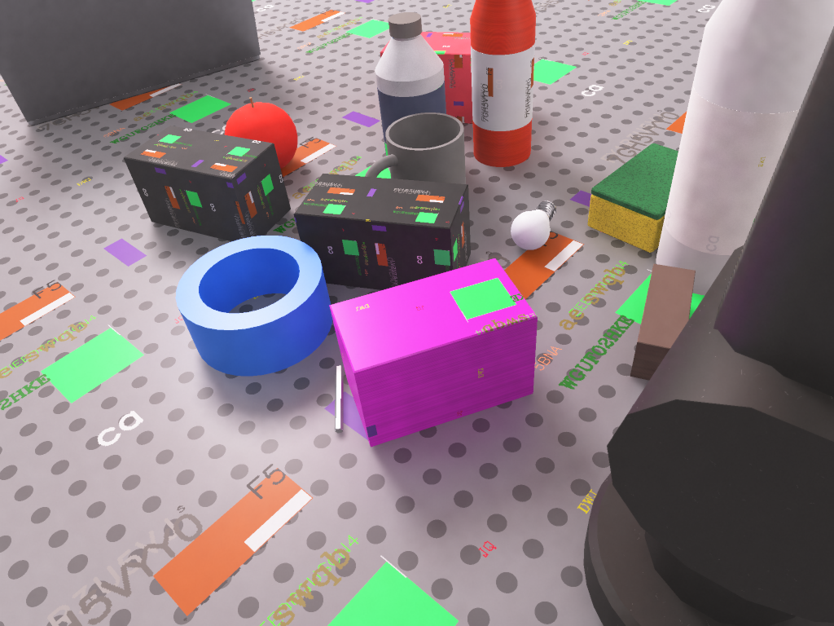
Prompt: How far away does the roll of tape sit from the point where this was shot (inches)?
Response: 17.7

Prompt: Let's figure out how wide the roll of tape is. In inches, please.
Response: 4.0

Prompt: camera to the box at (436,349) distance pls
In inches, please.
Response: 15.0

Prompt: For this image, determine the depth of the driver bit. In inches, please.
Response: 17.6

